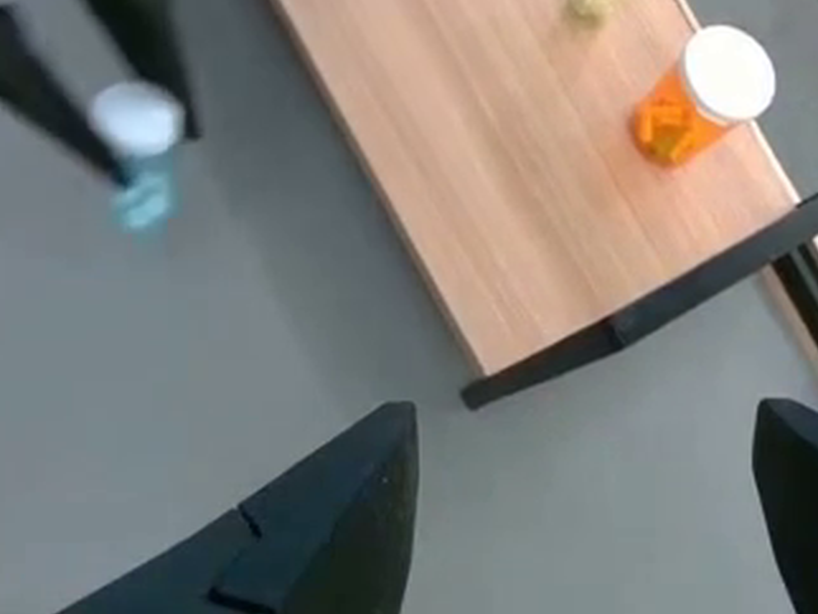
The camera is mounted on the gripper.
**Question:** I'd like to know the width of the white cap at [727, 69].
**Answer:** 4.3 cm.

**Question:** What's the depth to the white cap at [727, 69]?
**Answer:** 36.3 cm.

